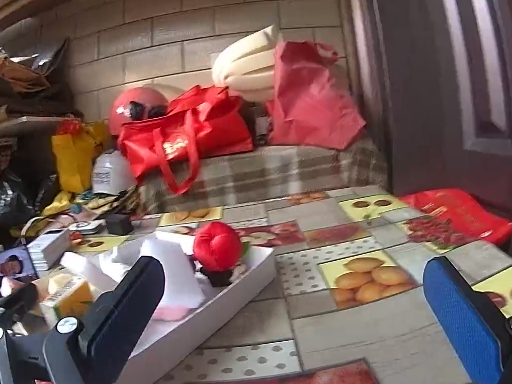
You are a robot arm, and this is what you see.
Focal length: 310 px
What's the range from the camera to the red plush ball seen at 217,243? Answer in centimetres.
37.6 centimetres

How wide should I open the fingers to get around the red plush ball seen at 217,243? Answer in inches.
2.5 inches

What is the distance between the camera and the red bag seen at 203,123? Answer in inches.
33.5 inches

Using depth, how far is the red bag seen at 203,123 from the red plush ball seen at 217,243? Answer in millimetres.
546 millimetres

